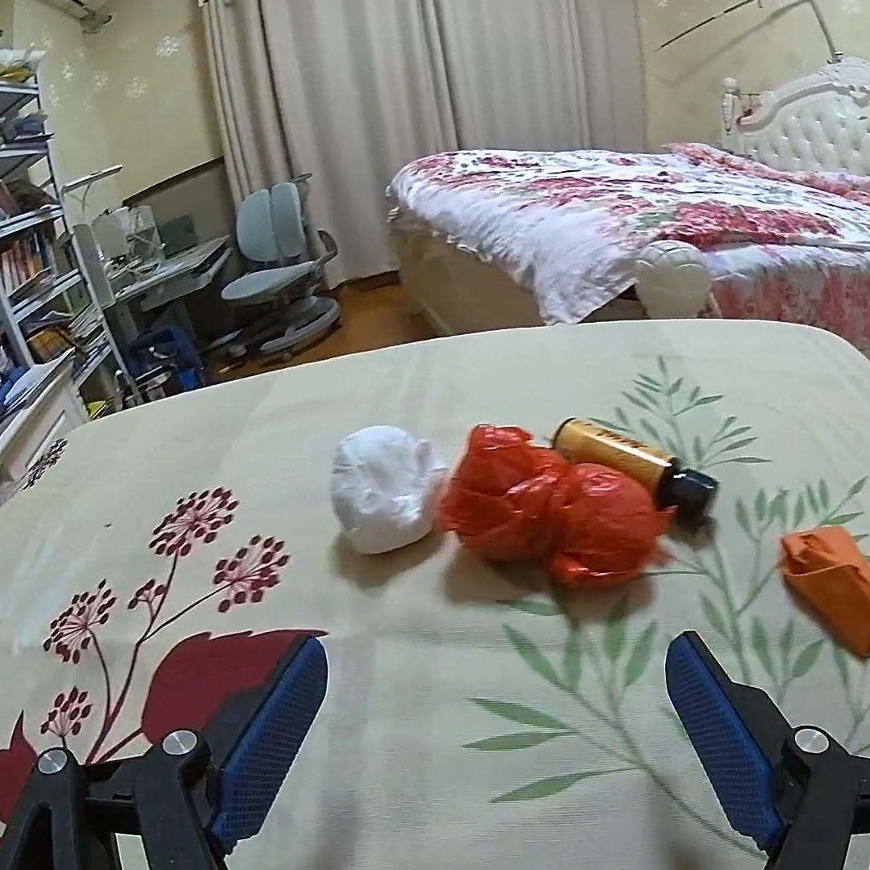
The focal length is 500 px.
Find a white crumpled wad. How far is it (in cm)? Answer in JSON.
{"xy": [378, 490], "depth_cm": 18.0}
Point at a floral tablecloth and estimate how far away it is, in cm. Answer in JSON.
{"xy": [496, 837], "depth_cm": 11.2}
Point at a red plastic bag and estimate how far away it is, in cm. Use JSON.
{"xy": [545, 507], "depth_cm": 16.3}
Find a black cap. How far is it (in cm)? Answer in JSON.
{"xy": [692, 495], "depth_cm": 17.7}
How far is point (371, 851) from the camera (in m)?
0.11
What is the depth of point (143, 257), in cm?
169.4
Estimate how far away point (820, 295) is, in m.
0.62
